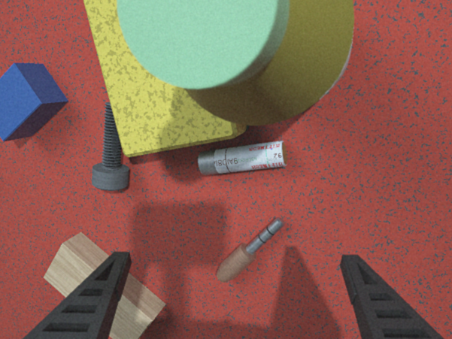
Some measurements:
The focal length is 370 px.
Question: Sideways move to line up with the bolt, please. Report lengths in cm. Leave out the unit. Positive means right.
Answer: -7.9

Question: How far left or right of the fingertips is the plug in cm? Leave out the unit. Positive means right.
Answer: 0.8

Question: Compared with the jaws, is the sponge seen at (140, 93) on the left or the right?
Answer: left

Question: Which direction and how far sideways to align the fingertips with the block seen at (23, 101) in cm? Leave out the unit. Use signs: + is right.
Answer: -13.3

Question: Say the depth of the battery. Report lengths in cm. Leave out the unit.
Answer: 20.5

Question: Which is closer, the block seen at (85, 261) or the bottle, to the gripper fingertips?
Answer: bottle

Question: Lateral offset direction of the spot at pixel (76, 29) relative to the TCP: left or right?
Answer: left

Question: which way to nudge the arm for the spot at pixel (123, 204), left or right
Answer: left

